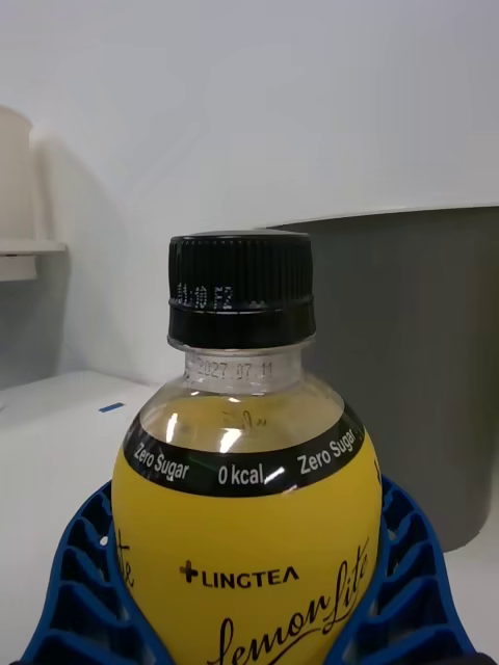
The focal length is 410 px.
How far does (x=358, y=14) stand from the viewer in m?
0.374

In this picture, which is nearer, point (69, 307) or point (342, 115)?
point (342, 115)

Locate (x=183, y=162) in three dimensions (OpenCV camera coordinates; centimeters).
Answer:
(-9.0, -23.8, 56.5)

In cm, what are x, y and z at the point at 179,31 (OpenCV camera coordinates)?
(-8.8, -38.6, 51.6)

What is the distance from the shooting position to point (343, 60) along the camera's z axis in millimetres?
391

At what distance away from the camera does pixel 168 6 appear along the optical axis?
51.8 cm

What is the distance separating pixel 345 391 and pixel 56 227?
0.759 m

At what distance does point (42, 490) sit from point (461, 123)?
515 mm

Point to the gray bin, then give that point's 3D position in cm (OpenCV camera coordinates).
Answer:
(415, 353), at (9.8, 1.2, 23.9)

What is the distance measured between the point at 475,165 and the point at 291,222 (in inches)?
8.30

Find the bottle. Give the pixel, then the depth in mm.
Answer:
(247,488), 85 mm

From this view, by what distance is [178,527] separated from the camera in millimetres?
86

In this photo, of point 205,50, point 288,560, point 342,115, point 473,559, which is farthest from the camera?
point 205,50

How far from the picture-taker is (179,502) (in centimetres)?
8.6

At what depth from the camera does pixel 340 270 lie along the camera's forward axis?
0.235m

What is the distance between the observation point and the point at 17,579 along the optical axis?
11.29 inches

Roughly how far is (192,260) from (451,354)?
0.201 meters

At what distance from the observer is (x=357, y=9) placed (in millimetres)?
373

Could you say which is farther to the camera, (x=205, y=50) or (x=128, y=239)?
(x=128, y=239)
